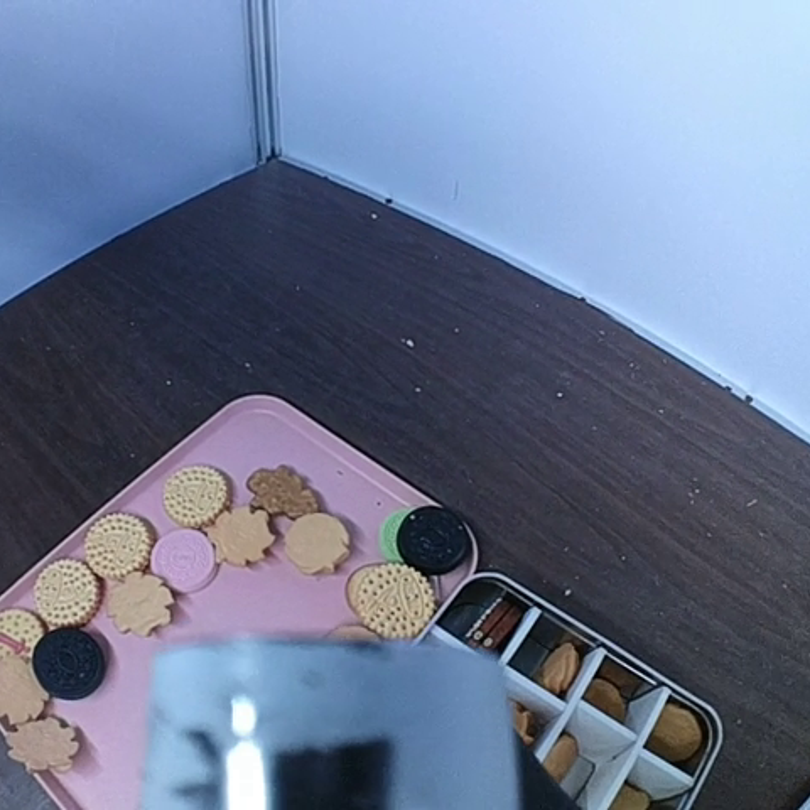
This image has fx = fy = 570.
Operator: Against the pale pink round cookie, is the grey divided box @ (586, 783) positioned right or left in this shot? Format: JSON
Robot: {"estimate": "right"}
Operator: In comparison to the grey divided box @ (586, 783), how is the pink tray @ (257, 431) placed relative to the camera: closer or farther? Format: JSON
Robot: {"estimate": "farther"}
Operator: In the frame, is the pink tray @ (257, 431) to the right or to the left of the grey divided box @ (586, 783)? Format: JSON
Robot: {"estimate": "left"}
